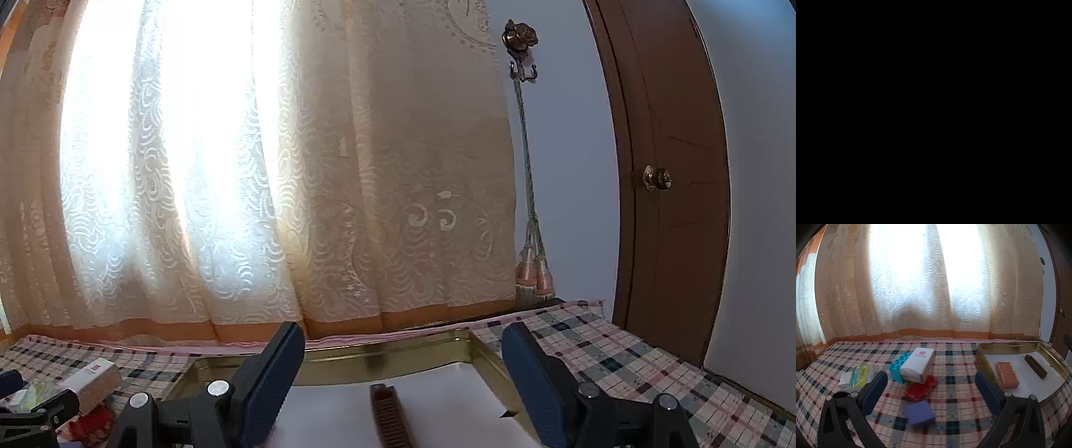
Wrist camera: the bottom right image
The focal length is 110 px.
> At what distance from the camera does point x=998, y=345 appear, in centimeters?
24.9 centimeters
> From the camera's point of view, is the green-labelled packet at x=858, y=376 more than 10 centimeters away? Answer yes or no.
yes
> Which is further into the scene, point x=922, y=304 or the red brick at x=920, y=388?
point x=922, y=304
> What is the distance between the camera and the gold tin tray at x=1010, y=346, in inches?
9.9 inches
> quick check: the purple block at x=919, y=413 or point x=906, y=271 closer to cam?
the purple block at x=919, y=413
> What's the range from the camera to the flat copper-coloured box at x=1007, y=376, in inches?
6.7 inches
